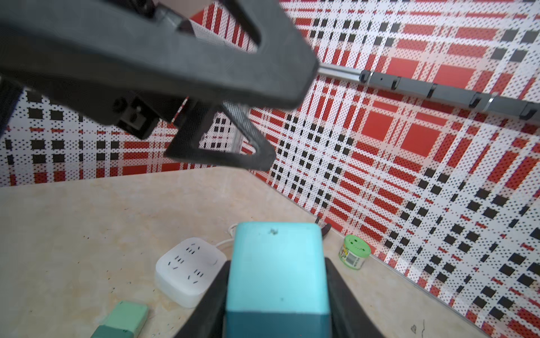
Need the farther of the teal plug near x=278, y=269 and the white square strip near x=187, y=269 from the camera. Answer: white square strip
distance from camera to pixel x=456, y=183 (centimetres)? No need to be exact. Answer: 49
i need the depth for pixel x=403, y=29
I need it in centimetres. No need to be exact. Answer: 51
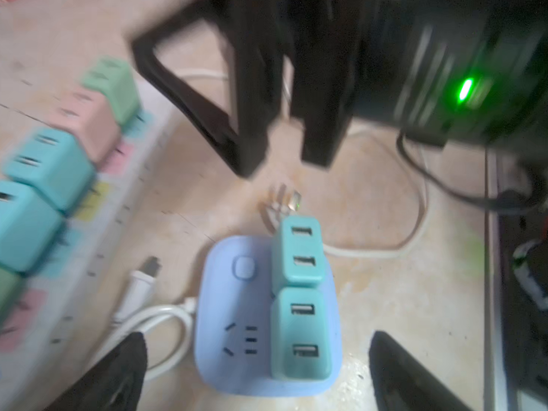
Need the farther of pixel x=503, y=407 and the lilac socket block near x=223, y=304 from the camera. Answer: pixel x=503, y=407
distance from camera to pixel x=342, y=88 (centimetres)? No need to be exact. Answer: 9
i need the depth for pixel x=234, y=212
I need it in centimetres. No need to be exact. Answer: 24
